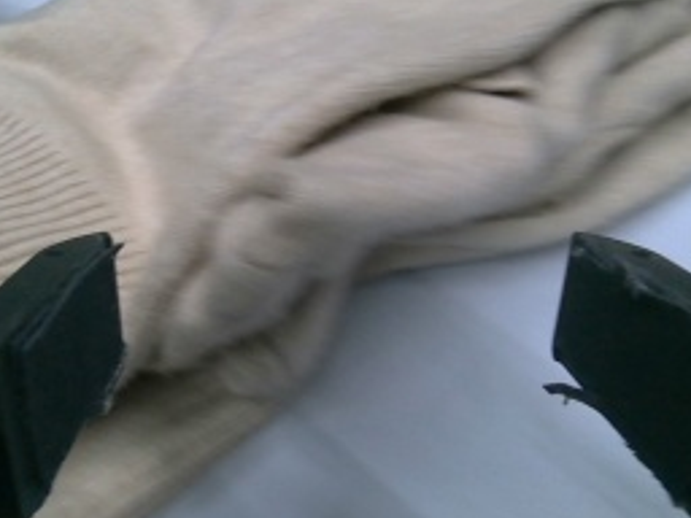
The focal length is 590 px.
**Question:** please estimate depth for point (487, 306)
Use centimeters. Answer in JSON.
**Answer:** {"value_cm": 17.1}

**Question:** please estimate depth for point (524, 435)
Use centimeters. Answer in JSON.
**Answer:** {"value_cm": 14.5}

**Question:** please estimate depth for point (103, 484)
Use centimeters. Answer in JSON.
**Answer:** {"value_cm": 13.4}

**Question:** please estimate depth for point (541, 454)
Use centimeters. Answer in JSON.
**Answer:** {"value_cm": 14.2}

**Question:** please estimate depth for point (670, 41)
Use centimeters. Answer in JSON.
**Answer:** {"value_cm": 20.9}

**Question:** please estimate depth for point (76, 484)
Use centimeters. Answer in JSON.
**Answer:** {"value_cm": 13.4}

**Question:** Q: distance between point (524, 435) and point (541, 454), in centimeters? Answer in JSON.
**Answer:** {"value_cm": 0.5}

**Question:** What's the depth of point (676, 411) in this frame, in centimeters? Answer in JSON.
**Answer:** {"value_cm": 7.6}

